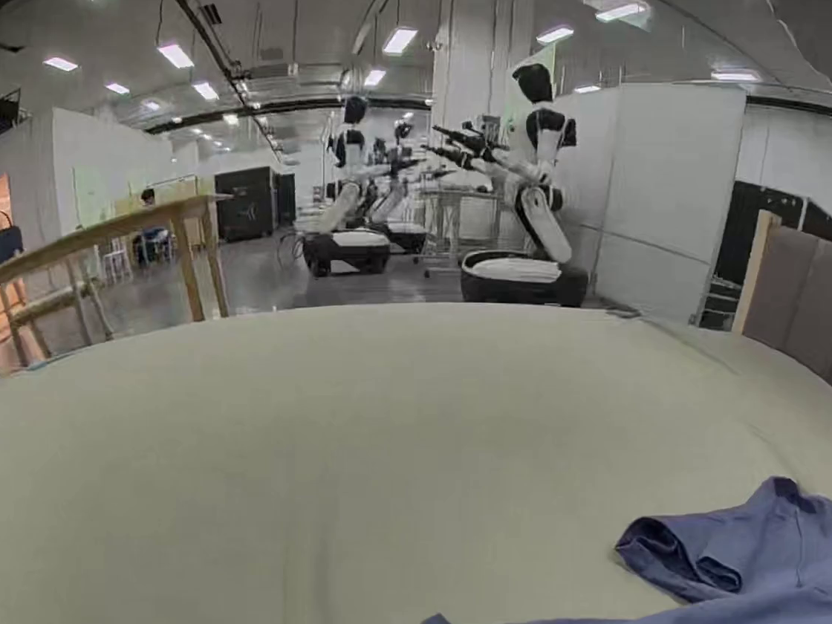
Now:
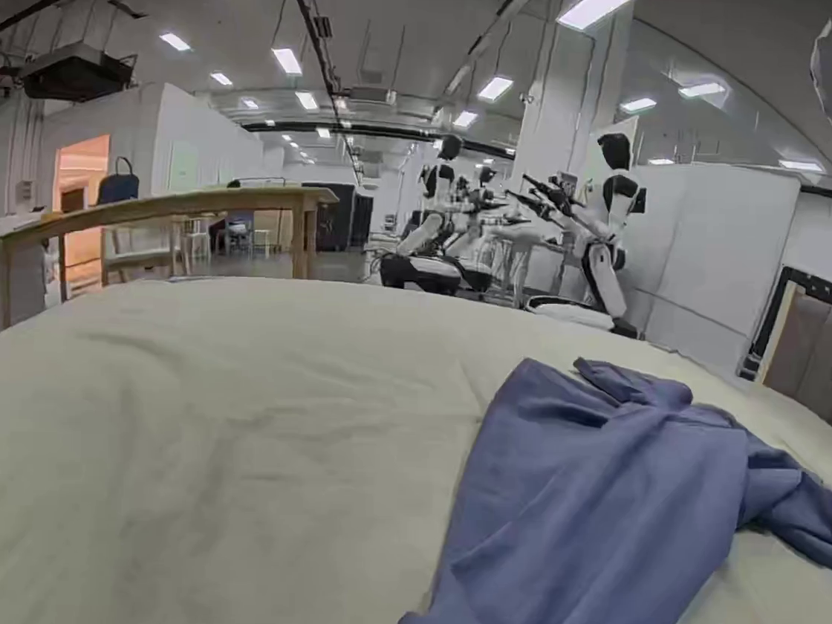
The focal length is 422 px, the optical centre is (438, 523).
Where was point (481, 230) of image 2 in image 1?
[406, 189]
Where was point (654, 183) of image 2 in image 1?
[582, 112]
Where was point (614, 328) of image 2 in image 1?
[562, 277]
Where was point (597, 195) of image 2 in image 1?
[521, 134]
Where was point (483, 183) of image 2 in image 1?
[399, 141]
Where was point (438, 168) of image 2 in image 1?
[345, 135]
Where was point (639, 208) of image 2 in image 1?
[569, 141]
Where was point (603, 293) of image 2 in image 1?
[544, 239]
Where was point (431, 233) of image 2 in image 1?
[352, 204]
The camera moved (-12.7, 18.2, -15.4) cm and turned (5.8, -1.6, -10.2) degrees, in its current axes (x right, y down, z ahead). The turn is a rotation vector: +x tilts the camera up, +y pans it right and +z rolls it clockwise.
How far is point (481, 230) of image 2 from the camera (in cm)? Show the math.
In image 1: (406, 189)
Lens distortion: too large to triangulate
Estimated depth ≈ 400.7 cm
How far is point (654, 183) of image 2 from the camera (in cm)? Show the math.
In image 1: (582, 112)
Lens distortion: too large to triangulate
Estimated depth ≈ 246.2 cm
